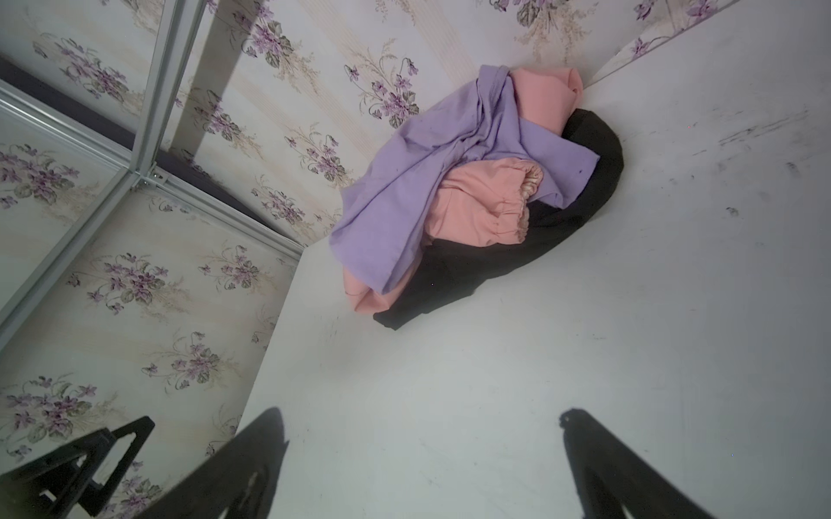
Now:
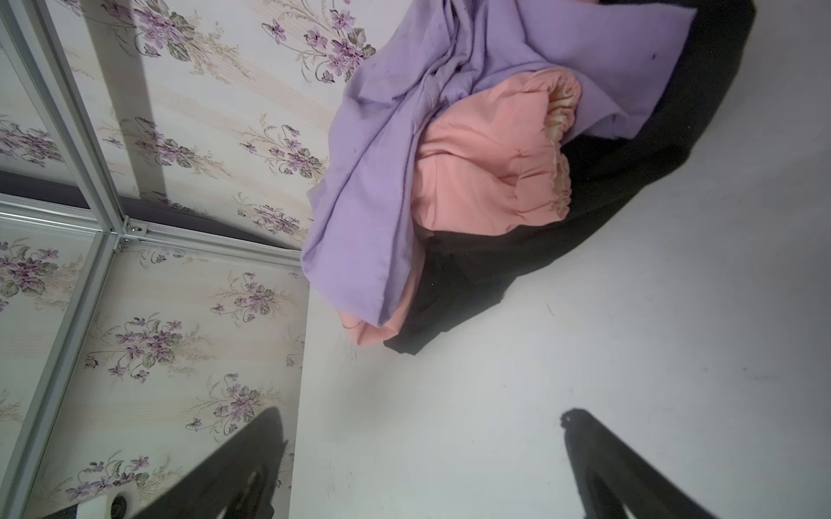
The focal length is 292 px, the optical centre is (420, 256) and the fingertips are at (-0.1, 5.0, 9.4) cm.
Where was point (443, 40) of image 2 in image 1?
[473, 123]
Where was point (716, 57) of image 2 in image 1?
[605, 182]
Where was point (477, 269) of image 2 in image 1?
[459, 269]
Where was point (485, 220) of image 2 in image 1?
[475, 235]
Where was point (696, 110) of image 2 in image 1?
[592, 202]
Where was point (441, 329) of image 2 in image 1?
[422, 311]
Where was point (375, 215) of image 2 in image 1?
[401, 215]
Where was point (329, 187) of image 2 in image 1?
[368, 189]
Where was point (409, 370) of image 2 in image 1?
[388, 342]
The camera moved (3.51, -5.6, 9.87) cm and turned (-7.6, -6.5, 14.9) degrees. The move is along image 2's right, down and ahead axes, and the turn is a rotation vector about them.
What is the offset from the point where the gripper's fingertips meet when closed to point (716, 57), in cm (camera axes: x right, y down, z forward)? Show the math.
Same point in image 1: (605, 182)
Lens distortion: small
With the camera's turn undone = (605, 182) rotated by (7.6, 6.5, -14.9) degrees = (633, 74)
Parallax in x = 633 - 716 = -83 px
Pixels from centre = 633 - 420 = 213 px
Depth = (focal length * move right - pixels from centre * move ahead) / parallax = (292 * 3.51 - 213 * 9.87) / (-83) = (1024.92 - 2102.31) / (-83) = -1077.39 / (-83) = 13.0 cm
Right of the camera ≈ 13.2 cm
Down from the camera ≈ -8.4 cm
Offset = (right, down, depth) - fingertips = (13.2, -8.4, 13.0) - (-0.1, 5.0, 9.4) = (13.3, -13.4, 3.6) cm
Is that point where the fingertips would close? no
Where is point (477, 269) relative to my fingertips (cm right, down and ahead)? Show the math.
Same point in image 1: (459, 269)
Lens distortion: small
With the camera's turn undone = (459, 269) rotated by (7.6, 6.5, -14.9) degrees = (490, 215)
Parallax in y = 215 - 269 = -54 px
Pixels from centre = 215 - 256 = -41 px
Depth = (focal length * move down - pixels from centre * move ahead) / parallax = (292 * (-5.6) - (-41) * 9.87) / (-54) = (-1635.2 - (-404.67)) / (-54) = -1230.53 / (-54) = 22.8 cm
Right of the camera ≈ 4.4 cm
Down from the camera ≈ 0.9 cm
Offset = (right, down, depth) - fingertips = (4.4, 0.9, 22.8) - (-0.1, 5.0, 9.4) = (4.5, -4.1, 13.4) cm
Is that point where the fingertips would close? no
